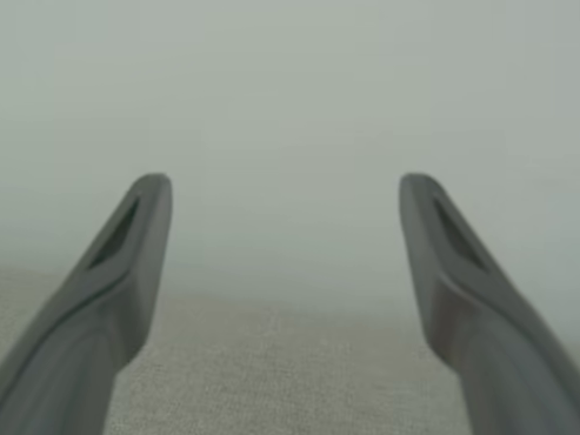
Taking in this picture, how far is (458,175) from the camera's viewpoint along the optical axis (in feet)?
1.88

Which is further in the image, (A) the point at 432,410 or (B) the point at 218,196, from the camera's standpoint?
(B) the point at 218,196

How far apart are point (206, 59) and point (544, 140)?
34.1 centimetres

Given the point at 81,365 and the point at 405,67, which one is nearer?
the point at 81,365

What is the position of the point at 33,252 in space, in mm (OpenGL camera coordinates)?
(-326, -42, -727)

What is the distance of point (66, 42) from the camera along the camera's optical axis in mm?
602

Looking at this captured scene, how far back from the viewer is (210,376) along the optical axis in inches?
15.21

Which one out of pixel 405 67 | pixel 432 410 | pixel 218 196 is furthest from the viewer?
pixel 218 196

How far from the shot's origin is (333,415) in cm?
35.8

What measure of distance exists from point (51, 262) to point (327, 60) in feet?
1.43

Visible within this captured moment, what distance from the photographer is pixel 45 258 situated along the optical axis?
0.72 m

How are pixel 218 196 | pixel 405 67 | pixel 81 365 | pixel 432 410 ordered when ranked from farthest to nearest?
1. pixel 218 196
2. pixel 405 67
3. pixel 432 410
4. pixel 81 365

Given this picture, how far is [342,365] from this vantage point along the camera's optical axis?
16.06 inches

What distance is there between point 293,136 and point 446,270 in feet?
1.69

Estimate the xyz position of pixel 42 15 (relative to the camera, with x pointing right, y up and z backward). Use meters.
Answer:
(-0.269, 0.220, -0.596)

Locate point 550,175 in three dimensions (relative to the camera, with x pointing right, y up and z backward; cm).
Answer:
(25.0, 4.2, -55.6)

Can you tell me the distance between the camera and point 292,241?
0.64 meters

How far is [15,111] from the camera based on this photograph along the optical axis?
0.65 meters

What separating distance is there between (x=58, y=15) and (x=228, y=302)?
1.204 ft

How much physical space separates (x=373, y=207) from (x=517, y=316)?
1.744ft

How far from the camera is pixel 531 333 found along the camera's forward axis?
0.08 metres
